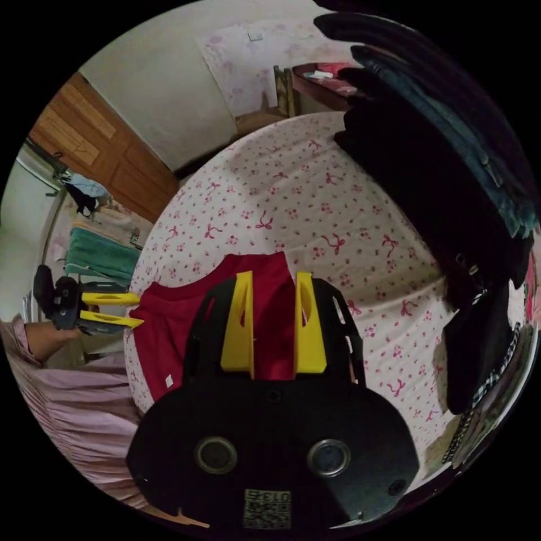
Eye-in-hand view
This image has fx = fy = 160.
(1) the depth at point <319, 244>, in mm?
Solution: Roughly 240 mm from the viewpoint.
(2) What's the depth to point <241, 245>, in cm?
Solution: Maybe 26.4 cm.
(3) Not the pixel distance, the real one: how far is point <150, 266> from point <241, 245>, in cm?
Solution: Somewhere around 23.1 cm.
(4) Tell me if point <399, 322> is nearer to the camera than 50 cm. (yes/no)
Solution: Yes.
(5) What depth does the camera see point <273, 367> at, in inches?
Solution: 8.0 in from the camera.
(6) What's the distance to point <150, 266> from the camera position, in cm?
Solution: 29.9 cm, roughly.
